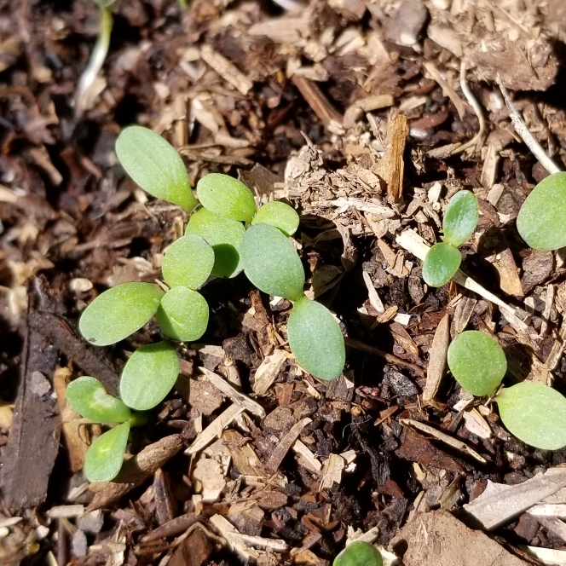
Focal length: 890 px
- How wide does the green seedling leaf at pixel x=154, y=165 measure in cm? Round it.
- Approx. 1 cm.
- real length of the twig at pixel x=527, y=133 in cm? Round it.
- Approx. 2 cm.
- Actual length of the green seedling leaf at pixel x=154, y=165, please. Report lengths in cm. Round it.
- Approx. 2 cm.
- how far away is the pale wood shard at pixel x=436, y=360 from the camera in this shot
Report lengths in cm. Round it.
- Approx. 15 cm.
- How much distance separates the camera from the wood chip at pixel x=233, y=393 in cm? Round it.
- Approx. 15 cm.
